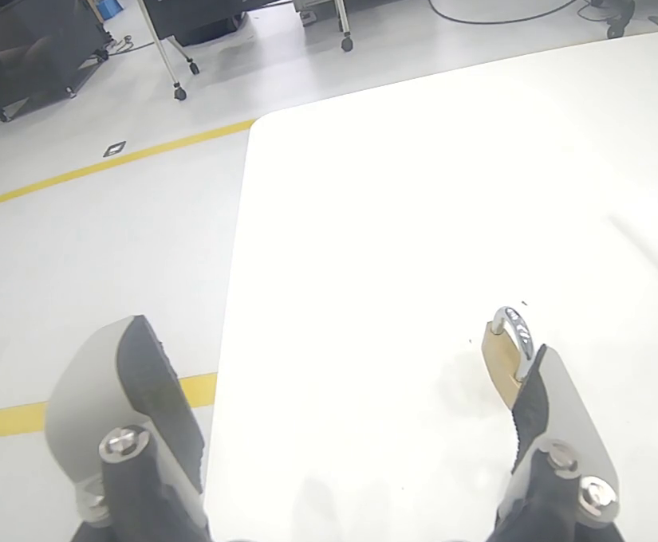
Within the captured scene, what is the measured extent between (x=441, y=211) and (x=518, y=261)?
0.08 metres

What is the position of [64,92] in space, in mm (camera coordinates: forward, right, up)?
(3251, -2093, 1403)

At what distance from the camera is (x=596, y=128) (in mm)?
344

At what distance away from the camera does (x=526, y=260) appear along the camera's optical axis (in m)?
0.27

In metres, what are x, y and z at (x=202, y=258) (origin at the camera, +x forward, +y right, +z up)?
(1.488, -0.477, 0.044)

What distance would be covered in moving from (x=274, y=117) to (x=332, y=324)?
310 millimetres

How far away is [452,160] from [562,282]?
160 mm

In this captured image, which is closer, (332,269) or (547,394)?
(547,394)

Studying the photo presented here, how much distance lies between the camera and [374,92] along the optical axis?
469mm

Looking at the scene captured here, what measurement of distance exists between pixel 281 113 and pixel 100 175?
2051 mm

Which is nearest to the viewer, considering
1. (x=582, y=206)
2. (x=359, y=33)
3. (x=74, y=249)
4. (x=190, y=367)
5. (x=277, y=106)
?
(x=582, y=206)

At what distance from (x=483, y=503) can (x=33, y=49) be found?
12.745ft

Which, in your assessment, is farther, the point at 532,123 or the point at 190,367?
the point at 190,367

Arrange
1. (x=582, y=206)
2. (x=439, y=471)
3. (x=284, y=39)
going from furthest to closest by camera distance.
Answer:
(x=284, y=39) → (x=582, y=206) → (x=439, y=471)

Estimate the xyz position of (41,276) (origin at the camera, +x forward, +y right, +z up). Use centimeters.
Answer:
(167.1, -122.8, -2.5)

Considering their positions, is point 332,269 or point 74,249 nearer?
point 332,269

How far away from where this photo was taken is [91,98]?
9.854 ft

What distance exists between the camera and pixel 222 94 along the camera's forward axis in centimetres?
245.3

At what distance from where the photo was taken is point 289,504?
0.20m

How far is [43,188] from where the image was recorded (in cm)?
223.0

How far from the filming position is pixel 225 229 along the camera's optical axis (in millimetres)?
1574

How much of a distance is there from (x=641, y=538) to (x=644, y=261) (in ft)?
0.59

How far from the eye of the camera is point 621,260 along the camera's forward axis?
0.833 feet
